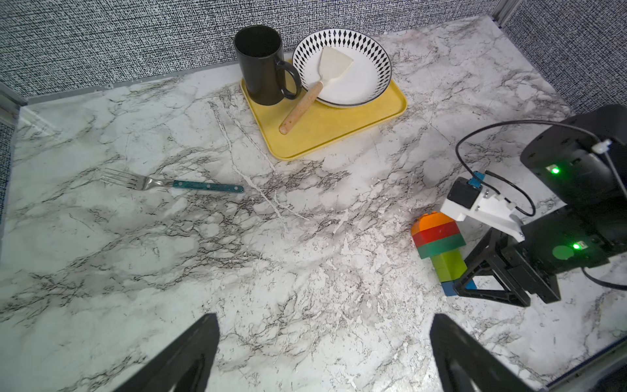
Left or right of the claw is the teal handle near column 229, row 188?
left

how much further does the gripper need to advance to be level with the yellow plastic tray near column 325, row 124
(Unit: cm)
around 38.2 cm

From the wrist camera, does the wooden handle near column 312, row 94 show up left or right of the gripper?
left

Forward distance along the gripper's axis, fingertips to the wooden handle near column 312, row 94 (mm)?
around 347 mm

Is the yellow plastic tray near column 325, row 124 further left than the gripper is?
no

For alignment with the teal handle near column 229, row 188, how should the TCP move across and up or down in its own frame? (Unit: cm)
left by 15.1 cm, then down by 6.1 cm

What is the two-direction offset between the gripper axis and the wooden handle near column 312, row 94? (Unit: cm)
left by 1.3 cm, then up by 7.0 cm

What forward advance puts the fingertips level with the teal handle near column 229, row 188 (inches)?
around 10.7 in

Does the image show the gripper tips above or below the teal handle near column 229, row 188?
below

